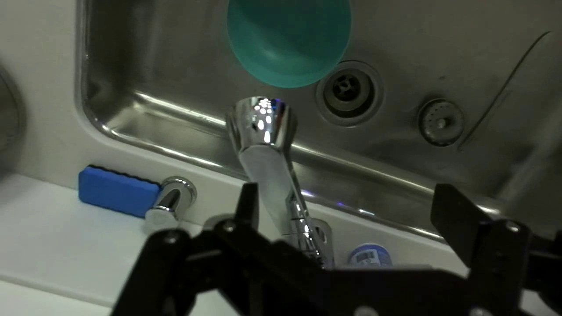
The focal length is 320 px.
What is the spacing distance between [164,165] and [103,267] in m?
0.146

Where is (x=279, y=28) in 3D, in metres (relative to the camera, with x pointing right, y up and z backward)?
(-0.008, 0.198, -0.488)

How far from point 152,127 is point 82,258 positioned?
20.5 cm

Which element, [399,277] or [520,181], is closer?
[399,277]

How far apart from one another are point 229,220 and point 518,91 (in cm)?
59.2

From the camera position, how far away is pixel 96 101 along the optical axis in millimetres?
461

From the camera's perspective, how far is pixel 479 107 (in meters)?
0.545

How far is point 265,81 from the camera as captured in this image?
47.0 cm

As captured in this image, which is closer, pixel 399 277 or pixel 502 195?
pixel 399 277

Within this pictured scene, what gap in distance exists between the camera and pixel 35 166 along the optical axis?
46.9 centimetres

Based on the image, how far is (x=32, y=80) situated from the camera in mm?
412

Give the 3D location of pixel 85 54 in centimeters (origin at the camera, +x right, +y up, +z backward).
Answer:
(-25.5, 13.6, -41.4)

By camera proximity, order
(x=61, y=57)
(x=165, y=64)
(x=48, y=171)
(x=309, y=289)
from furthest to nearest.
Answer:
(x=165, y=64) > (x=48, y=171) > (x=61, y=57) > (x=309, y=289)

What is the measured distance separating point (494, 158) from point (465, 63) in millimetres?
189

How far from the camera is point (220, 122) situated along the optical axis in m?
0.561

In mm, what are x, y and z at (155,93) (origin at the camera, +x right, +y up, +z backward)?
(-219, 112, -547)

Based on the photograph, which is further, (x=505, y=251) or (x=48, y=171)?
(x=48, y=171)

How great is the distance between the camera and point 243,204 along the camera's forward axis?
0.434 feet

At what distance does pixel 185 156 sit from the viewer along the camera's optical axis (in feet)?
1.526

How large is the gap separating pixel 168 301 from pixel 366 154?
0.550 m

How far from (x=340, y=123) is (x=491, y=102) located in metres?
0.251

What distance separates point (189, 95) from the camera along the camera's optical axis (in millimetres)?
561

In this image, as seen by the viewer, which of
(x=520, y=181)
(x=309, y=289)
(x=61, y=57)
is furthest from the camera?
(x=520, y=181)
